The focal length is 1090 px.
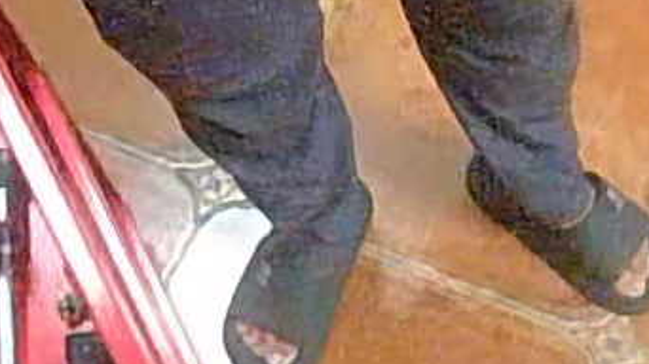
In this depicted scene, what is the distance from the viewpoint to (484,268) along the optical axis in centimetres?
119.4

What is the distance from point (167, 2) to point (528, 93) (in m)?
0.437

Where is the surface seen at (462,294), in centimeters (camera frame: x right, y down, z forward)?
(15.2, 12.5, 118.6)

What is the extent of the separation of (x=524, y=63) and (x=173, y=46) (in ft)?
1.179

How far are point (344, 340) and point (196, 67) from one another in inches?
19.60

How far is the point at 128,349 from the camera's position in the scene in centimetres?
48.4

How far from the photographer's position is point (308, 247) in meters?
1.117

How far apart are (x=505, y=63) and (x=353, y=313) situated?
357 mm

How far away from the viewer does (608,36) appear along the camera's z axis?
1291mm

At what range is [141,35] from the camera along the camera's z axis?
0.727 meters

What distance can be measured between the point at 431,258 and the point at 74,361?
73.6cm

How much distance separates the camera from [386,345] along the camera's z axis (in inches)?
46.18

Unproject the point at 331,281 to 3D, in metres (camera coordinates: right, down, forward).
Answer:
(0.007, 0.106, 1.147)

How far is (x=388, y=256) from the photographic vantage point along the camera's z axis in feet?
3.943

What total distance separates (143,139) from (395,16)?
321mm

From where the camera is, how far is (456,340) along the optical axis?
1171mm

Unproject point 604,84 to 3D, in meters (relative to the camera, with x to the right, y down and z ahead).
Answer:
(0.329, -0.115, 1.269)

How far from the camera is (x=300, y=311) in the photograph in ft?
3.698
